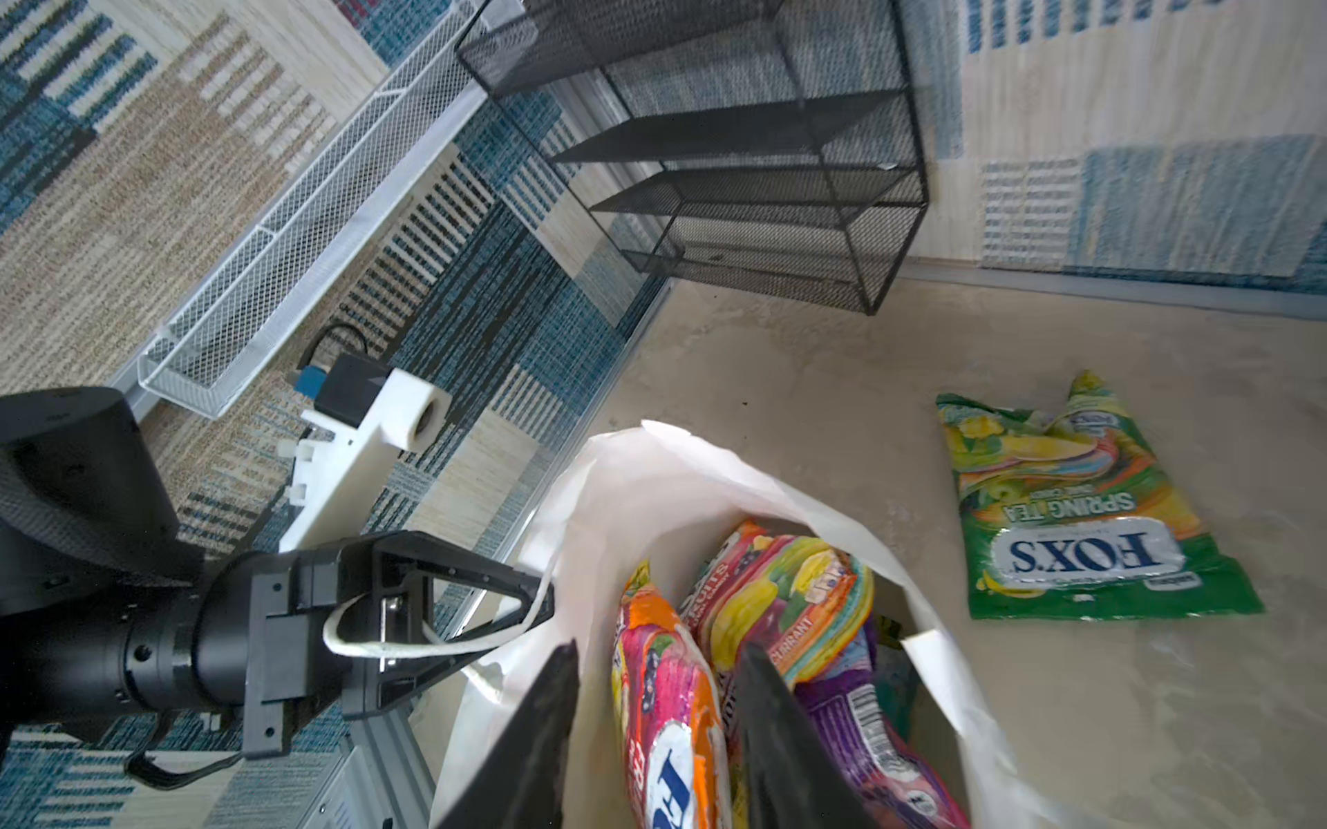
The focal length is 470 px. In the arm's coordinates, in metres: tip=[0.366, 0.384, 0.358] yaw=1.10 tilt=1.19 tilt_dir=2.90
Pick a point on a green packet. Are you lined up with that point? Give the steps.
Green packet: pixel (1085, 537)
Where the gripper would land if it went straight down: (838, 738)
Error right in the image ≈ 0.155 m
Error up in the image ≈ 0.104 m
Image right, in the arm's axes = (cos(yaw), sin(yaw)) = (cos(1.10), sin(1.10)) = (0.454, 0.891)
Image up, in the arm's axes = (-sin(yaw), cos(yaw)) = (-0.891, 0.454)
Move = error right × image right + error up × image up = 0.155 × (0.454, 0.891) + 0.104 × (-0.891, 0.454) = (-0.022, 0.185) m
Target = tip + move = (0.366, 0.384) + (-0.022, 0.185) = (0.344, 0.569) m
Length of the move = √((-0.022)² + 0.185²) = 0.186 m
Lined up (within 0.02 m)? 0.186 ≥ 0.02, so no
